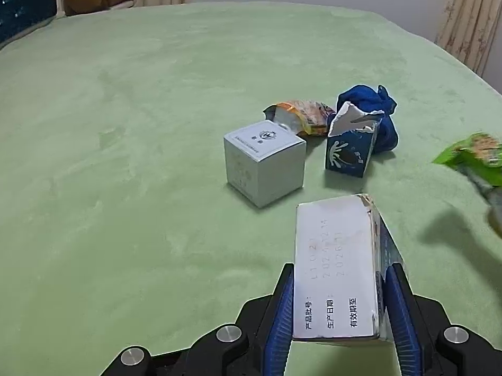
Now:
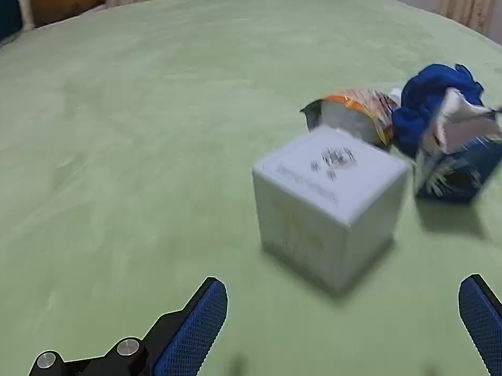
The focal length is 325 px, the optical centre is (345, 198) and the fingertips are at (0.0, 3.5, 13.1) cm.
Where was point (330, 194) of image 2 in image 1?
[255, 149]
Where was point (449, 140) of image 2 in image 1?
[334, 129]
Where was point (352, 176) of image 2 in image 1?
[269, 143]
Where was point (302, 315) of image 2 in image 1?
[236, 215]
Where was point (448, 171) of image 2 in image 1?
[337, 149]
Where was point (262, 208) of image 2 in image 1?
[227, 161]
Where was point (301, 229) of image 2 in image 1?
[242, 168]
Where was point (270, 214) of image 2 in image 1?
[230, 163]
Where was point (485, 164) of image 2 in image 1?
[362, 147]
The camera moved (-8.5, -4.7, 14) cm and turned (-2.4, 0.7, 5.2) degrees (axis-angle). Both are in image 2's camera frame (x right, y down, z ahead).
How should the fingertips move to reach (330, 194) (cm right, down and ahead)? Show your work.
Match in image 1: (255, 149)
Lens distortion: small
Without the rotation = (255, 149) rotated by (2.4, -0.7, -5.2) degrees = (245, 143)
Shift in x = 245 - 330 = -85 px
Pixels from centre = 245 - 345 = -100 px
Depth = (focal length · move right - pixels from centre · move ahead) / shift = (325 · (-8.5) - (-100) · 14) / (-85) = (-2762.5 - (-1400)) / (-85) = -1362.5 / (-85) = 16.0 cm
Right of the camera = (x - centre x) · depth / focal length = (330 - 345) · 16.0 / 325 = -0.7 cm
Down from the camera = (y - centre y) · depth / focal length = (194 - 198) · 16.0 / 325 = -0.2 cm
Offset = (right, down, depth) - fingertips = (-0.7, -0.2, 16.0) - (0.0, 3.5, 13.1) = (-0.7, -3.7, 2.9) cm
Would the fingertips close on that exact spot? no
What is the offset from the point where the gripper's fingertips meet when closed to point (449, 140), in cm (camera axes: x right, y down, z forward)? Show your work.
Match in image 1: (334, 129)
Lens distortion: small
Without the rotation = (334, 129) rotated by (2.4, -0.7, -5.2) degrees = (323, 116)
Shift in x = 323 - 449 = -126 px
Pixels from centre = 323 - 345 = -22 px
Depth = (focal length · move right - pixels from centre · move ahead) / shift = (325 · (-8.5) - (-22) · 14) / (-126) = (-2762.5 - (-308)) / (-126) = -2454.5 / (-126) = 19.5 cm
Right of the camera ≈ 6.5 cm
Down from the camera ≈ -3.6 cm
Offset = (right, down, depth) - fingertips = (6.5, -3.6, 19.5) - (0.0, 3.5, 13.1) = (6.5, -7.1, 6.4) cm
Would the fingertips close on that exact spot? no
